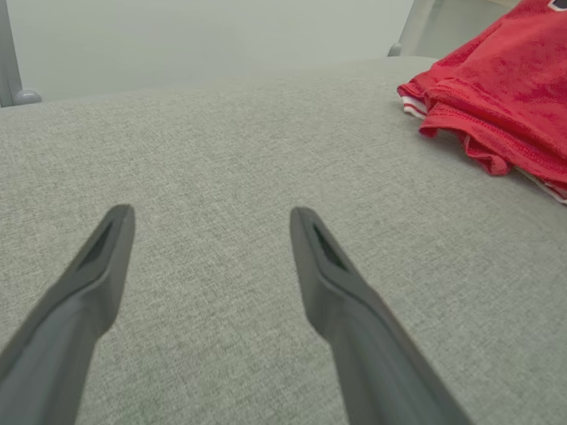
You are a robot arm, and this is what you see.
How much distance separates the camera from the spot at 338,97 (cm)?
Somewhere near 38.2 centimeters.
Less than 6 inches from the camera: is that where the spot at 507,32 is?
Nope.
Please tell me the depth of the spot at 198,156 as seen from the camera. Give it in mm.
Somewhere near 249 millimeters.
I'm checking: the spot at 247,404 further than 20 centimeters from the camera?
Nope.
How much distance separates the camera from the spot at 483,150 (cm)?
The depth is 31.9 centimeters.
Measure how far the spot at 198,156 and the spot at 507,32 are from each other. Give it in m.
Around 0.272 meters.
